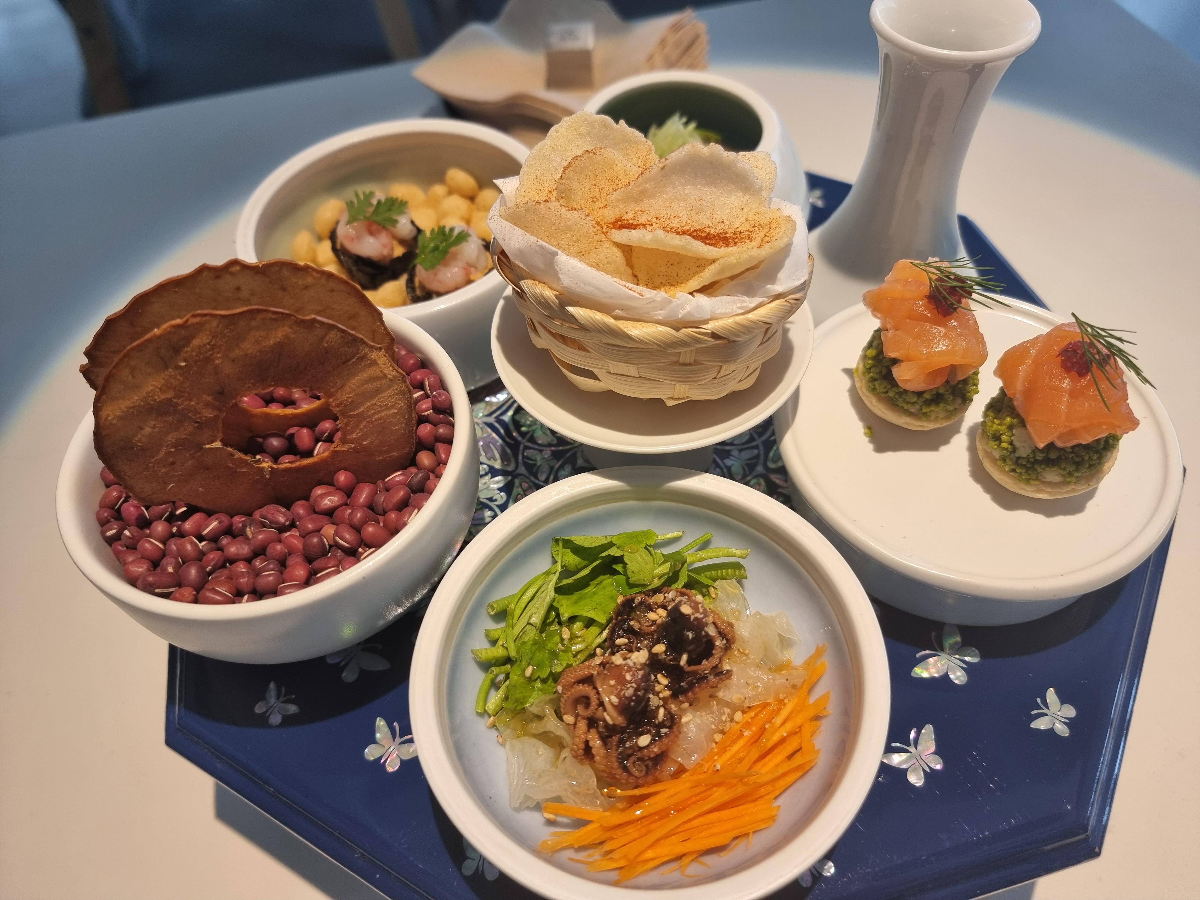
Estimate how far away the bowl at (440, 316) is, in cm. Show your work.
Edges: (237, 255), (526, 150)
Actual span: about 10.7 cm
Apparent span = sqrt((526 - 237)^2 + (255 - 150)^2) = 307 px
Focal length: about 830 px
Distance from the camera = focal length * actual span / apparent span = 830 * 10.7 / 307 = 28.9 cm
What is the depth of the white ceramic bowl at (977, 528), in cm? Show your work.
Edges: (781, 454), (1181, 454)
Actual span: about 11.5 cm
Apparent span = 1181 - 781 = 400 px
Distance from the camera = focal length * actual span / apparent span = 830 * 11.5 / 400 = 23.9 cm
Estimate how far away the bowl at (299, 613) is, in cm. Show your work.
Edges: (66, 550), (469, 410)
Actual span: about 12.0 cm
Apparent span = sqrt((469 - 66)^2 + (550 - 410)^2) = 427 px
Distance from the camera = focal length * actual span / apparent span = 830 * 12.0 / 427 = 23.3 cm
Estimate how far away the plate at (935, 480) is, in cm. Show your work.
Edges: (783, 460), (1182, 460)
Actual span: about 11.5 cm
Apparent span = 1182 - 783 = 399 px
Distance from the camera = focal length * actual span / apparent span = 830 * 11.5 / 399 = 23.9 cm
